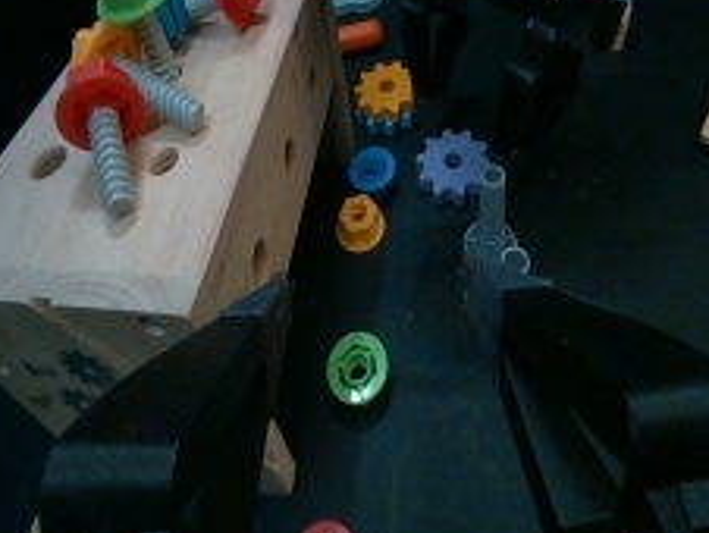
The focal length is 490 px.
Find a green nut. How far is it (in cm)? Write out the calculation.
Pixel: (356, 365)
Edges: (327, 368), (387, 368)
Size in the image = 387 − 327 = 60 px
True size ≈ 3.3 cm
Depth = focal length × true size ÷ size in the image = 490 × 3.3 ÷ 60 = 26.9 cm
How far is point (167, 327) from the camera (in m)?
0.168
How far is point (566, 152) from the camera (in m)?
0.356
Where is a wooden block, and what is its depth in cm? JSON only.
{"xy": [64, 299], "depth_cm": 17.2}
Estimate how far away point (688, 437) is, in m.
0.071
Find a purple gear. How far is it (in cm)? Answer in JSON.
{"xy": [453, 167], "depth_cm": 36.5}
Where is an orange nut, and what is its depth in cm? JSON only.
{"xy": [359, 224], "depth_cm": 33.6}
